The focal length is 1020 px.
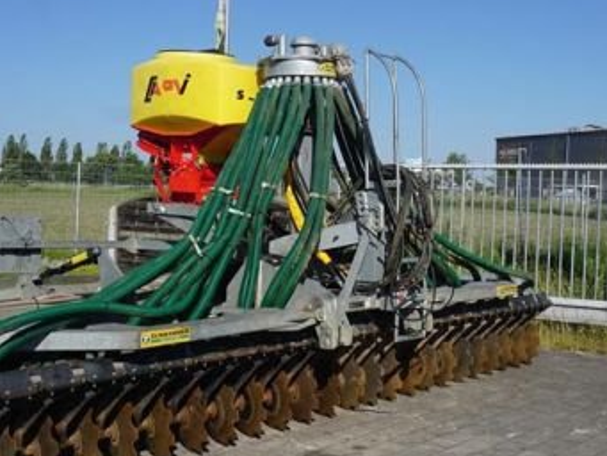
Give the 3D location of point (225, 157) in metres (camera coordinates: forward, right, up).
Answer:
(7.89, -0.59, 0.54)

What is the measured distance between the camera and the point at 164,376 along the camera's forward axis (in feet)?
18.7

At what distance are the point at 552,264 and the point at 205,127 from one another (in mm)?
4492

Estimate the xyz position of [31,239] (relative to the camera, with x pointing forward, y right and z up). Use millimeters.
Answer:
(7148, -1835, -77)

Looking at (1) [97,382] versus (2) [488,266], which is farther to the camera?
(2) [488,266]

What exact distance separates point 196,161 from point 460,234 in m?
3.97

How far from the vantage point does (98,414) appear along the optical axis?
5.53 m

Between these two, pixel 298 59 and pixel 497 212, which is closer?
pixel 298 59

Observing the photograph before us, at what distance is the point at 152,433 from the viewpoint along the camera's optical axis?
228 inches

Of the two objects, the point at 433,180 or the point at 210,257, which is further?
the point at 433,180

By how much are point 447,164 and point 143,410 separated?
19.2 feet

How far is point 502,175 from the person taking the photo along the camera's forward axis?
10521mm

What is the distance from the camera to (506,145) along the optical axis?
30.5 metres

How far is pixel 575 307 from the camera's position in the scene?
9.87 meters

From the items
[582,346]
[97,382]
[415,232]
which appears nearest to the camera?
[97,382]

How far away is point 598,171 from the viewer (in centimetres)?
1008

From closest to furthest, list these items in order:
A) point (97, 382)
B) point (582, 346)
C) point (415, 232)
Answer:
point (97, 382) < point (415, 232) < point (582, 346)

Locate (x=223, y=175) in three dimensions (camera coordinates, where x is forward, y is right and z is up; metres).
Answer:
(6.83, -0.52, 0.35)

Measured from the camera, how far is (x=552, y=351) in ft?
32.1

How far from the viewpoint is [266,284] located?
22.8ft

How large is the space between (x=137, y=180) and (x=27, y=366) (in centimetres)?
1565

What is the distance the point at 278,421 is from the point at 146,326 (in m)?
1.23

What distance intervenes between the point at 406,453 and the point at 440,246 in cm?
280
